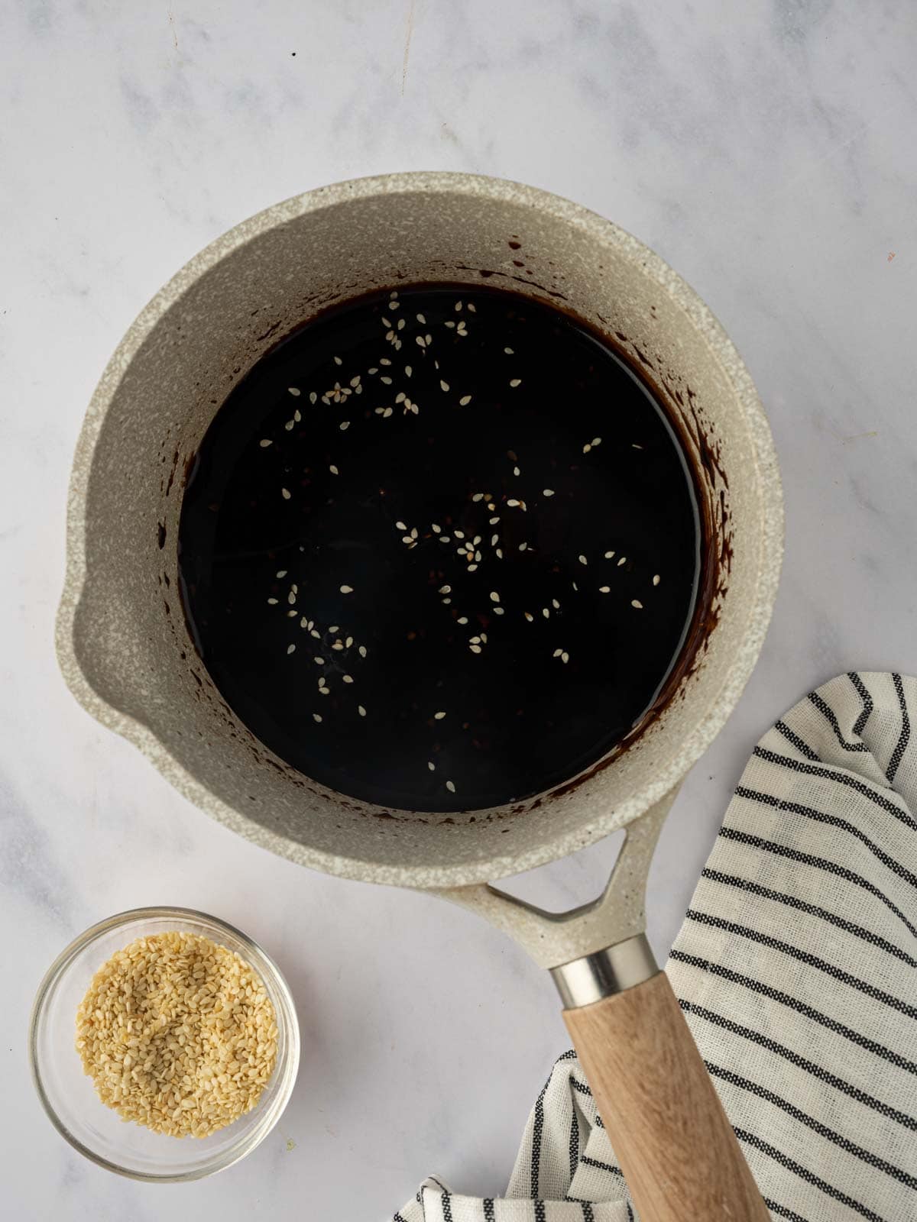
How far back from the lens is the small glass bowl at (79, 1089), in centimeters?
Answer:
42.0 cm
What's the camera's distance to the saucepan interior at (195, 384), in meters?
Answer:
0.364 m
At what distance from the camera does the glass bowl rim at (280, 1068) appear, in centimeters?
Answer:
40.7 cm
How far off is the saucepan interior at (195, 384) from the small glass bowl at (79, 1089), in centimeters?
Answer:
20.4 cm
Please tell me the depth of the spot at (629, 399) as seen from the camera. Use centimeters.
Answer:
37.8 cm
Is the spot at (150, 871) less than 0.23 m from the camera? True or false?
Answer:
false
